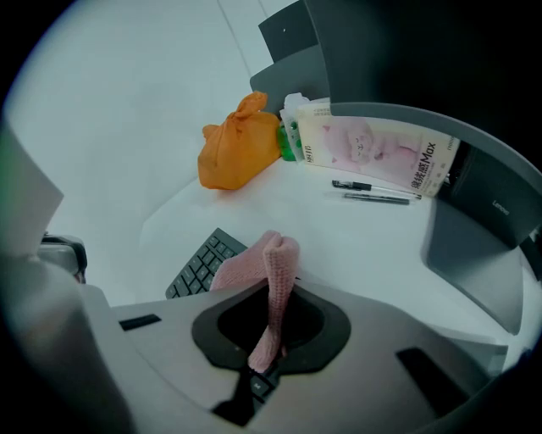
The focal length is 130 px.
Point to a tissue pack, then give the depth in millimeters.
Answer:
(378, 156), 161 millimeters

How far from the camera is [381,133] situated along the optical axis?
0.134 metres

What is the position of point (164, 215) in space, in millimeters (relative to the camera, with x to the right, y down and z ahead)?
(-378, -3, 367)

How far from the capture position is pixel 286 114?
242 mm

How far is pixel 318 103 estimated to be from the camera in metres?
0.173

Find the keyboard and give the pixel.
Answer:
[200,268]

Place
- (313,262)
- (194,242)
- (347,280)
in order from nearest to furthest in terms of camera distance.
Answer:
1. (347,280)
2. (313,262)
3. (194,242)

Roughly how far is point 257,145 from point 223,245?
9.86 inches

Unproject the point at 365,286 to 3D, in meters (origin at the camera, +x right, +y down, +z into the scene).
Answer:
(0.090, 0.068, 0.101)

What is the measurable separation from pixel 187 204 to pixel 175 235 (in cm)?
12.6

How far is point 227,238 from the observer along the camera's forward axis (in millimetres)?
171

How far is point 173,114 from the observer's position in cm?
35.8

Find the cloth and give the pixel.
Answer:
(272, 262)

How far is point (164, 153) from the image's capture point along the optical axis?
0.403 meters

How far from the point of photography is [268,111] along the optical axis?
0.331 meters

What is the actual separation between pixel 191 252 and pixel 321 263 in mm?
213

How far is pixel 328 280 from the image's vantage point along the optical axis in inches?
4.64

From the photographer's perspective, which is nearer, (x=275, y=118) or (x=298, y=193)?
(x=298, y=193)

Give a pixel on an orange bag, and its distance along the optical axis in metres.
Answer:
[237, 152], 0.268 metres

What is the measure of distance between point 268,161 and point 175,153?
16.89 inches

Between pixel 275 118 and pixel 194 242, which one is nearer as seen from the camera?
pixel 194 242
